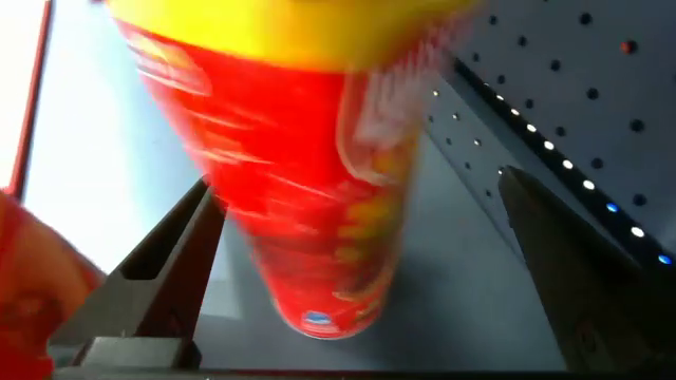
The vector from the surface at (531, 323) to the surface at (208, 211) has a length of 195 mm.
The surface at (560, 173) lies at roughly 191 mm from the camera.
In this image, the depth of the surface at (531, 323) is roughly 200 mm.
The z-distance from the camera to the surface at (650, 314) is 67 mm.
